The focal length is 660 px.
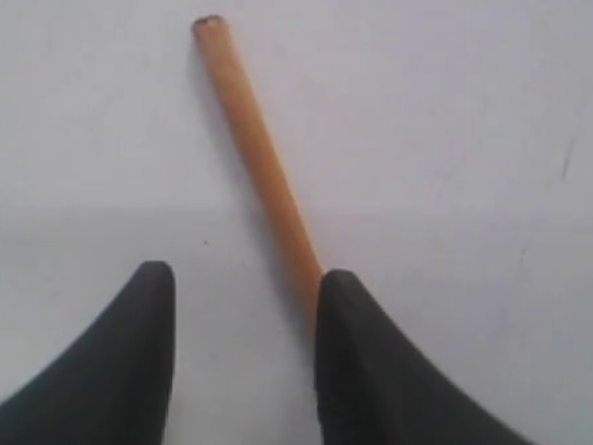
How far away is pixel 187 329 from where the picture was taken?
0.151 m

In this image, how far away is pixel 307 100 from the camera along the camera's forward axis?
0.456ft

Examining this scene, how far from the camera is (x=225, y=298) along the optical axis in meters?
0.150

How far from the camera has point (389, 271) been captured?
0.155m

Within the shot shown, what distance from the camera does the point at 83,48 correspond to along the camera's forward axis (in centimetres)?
12.8

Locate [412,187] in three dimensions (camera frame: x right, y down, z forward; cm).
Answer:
(2.6, -0.8, 14.9)

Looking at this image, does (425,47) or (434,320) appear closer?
(425,47)

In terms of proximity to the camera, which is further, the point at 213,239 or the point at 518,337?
the point at 518,337

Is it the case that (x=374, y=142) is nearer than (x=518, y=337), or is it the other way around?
(x=374, y=142)

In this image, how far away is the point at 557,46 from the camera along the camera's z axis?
143 mm

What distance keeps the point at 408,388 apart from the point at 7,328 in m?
0.095

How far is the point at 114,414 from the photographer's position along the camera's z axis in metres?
0.089

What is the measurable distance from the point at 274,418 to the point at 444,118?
81 millimetres

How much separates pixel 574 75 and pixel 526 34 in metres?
0.015

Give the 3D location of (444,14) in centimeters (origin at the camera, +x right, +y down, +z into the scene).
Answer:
(3.1, -4.3, 13.7)

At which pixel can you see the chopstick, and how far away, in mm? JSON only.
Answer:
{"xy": [250, 149], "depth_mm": 138}

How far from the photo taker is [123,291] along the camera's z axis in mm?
127
